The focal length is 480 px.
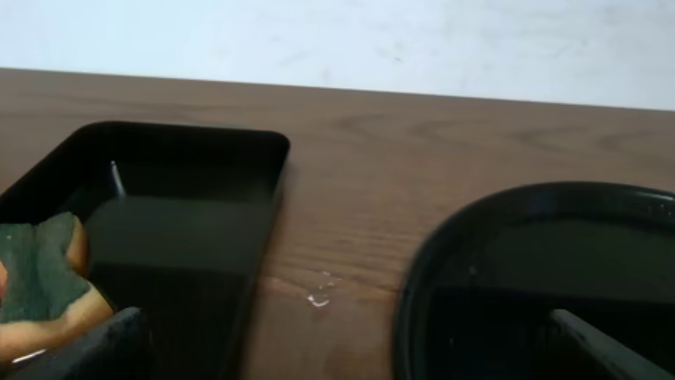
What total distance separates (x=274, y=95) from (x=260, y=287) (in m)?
0.318

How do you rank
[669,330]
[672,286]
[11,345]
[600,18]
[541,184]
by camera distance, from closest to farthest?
[11,345]
[669,330]
[672,286]
[541,184]
[600,18]

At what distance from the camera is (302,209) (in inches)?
15.64

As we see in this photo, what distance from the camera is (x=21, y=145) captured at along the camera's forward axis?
471mm

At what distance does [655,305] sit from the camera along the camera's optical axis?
319mm

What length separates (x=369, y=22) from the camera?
547 mm

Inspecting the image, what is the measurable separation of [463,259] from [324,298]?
0.104 metres

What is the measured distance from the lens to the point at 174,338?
28.6cm

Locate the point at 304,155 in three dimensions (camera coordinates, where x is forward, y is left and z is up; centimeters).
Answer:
(47.0, 3.2, 3.4)

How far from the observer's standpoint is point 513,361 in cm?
28.0

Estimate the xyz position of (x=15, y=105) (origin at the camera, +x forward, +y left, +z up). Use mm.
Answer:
(541, 366, 97)

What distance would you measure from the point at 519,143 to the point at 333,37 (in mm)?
244

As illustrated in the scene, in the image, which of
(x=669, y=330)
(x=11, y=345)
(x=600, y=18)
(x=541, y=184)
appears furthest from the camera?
(x=600, y=18)

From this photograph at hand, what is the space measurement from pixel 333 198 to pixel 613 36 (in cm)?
39.7

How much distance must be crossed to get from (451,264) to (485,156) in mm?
176

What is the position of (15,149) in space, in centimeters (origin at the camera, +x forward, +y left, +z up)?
(46.3, 31.1, 3.9)

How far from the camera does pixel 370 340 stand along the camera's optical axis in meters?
0.292

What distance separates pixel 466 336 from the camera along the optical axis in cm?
29.4

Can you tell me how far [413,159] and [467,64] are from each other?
0.590 ft

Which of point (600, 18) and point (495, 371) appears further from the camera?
point (600, 18)

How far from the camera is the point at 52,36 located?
0.598 meters

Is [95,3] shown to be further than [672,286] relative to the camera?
Yes

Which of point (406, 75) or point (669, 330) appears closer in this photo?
point (669, 330)
